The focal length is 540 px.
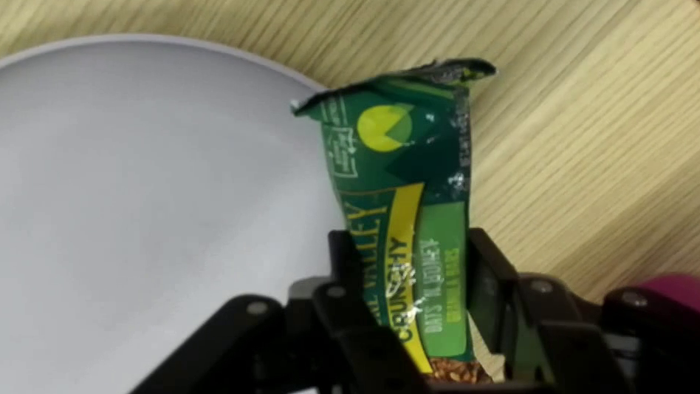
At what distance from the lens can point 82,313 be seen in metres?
0.24

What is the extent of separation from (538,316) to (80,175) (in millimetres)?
186

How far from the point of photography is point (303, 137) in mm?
217

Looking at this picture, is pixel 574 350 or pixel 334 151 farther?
pixel 334 151

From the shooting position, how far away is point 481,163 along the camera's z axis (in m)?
0.23

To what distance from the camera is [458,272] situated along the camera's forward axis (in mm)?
160

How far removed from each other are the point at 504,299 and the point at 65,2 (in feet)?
0.60

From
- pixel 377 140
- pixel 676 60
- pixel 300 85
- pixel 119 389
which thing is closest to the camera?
pixel 377 140

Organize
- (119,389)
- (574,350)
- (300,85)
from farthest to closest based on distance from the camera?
(119,389), (300,85), (574,350)

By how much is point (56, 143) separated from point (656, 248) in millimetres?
266

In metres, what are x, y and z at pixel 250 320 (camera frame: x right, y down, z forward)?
(-0.022, 0.027, 0.115)

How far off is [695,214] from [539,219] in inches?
2.71

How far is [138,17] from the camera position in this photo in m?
0.20

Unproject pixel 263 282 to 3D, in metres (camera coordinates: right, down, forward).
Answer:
(-0.040, 0.039, 0.243)

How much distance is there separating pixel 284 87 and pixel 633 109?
5.60 inches

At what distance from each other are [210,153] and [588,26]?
0.16m

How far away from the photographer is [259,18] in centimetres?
20.4

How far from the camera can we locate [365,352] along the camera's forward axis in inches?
3.74

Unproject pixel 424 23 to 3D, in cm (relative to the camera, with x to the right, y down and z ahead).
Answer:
(2.8, -6.6, 21.0)

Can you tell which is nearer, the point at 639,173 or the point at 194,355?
the point at 194,355

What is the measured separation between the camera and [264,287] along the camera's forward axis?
0.24 metres

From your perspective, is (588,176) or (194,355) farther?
(588,176)

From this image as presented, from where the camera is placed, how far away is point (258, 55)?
209mm
